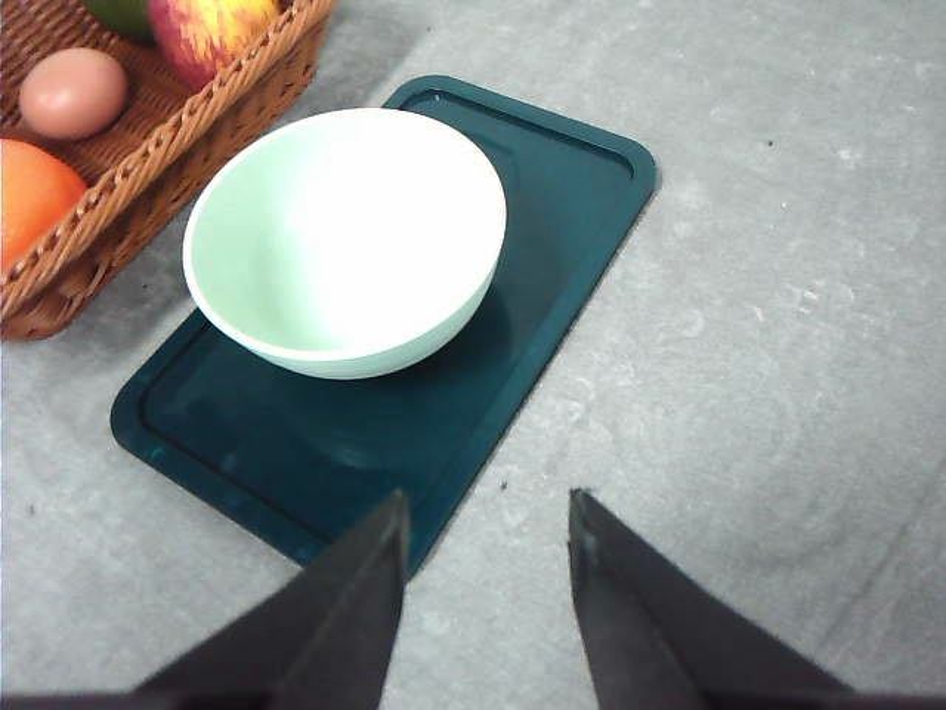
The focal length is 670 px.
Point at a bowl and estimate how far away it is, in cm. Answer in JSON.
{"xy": [343, 244], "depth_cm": 32.6}
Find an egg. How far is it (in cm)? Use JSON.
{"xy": [74, 92], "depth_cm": 36.5}
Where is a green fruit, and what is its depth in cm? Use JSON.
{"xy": [129, 22], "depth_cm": 39.4}
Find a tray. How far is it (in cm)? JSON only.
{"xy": [293, 454], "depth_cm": 29.2}
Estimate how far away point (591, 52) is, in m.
0.409
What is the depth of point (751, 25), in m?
0.410
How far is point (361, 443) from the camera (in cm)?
29.2
